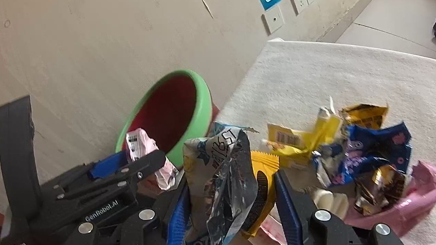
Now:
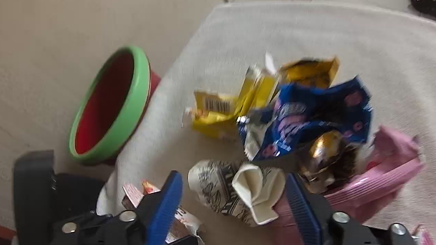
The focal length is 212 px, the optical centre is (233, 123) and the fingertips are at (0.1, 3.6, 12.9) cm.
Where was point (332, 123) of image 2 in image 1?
[383, 158]
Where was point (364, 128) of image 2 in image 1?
[405, 161]
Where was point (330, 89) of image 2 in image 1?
[383, 130]
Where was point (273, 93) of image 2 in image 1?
[338, 132]
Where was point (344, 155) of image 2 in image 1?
[397, 183]
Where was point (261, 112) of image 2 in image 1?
[329, 147]
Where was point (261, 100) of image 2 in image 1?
[329, 137]
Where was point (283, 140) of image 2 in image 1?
[346, 170]
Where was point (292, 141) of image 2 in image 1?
[353, 172]
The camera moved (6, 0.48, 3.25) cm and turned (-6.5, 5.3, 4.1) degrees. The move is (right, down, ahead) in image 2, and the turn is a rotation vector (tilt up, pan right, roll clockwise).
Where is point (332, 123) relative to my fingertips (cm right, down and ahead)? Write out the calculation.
In image 1: (383, 158)
Lens distortion: too large to triangulate
Estimated depth ≈ 17.3 cm
Right of the camera ≈ 8.8 cm
Down from the camera ≈ 0.0 cm
Offset = (right, down, depth) − fingertips = (8.8, 0.0, 17.3) − (0.1, 3.6, 12.9) = (8.7, -3.6, 4.4) cm
Is that point where the fingertips would close? no
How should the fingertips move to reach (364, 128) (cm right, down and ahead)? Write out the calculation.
In image 1: (405, 161)
Lens distortion: too large to triangulate
Estimated depth ≈ 16.4 cm
Right of the camera ≈ 11.8 cm
Down from the camera ≈ 0.4 cm
Offset = (right, down, depth) − fingertips = (11.8, 0.4, 16.4) − (0.1, 3.6, 12.9) = (11.7, -3.2, 3.5) cm
Is that point where the fingertips would close? no
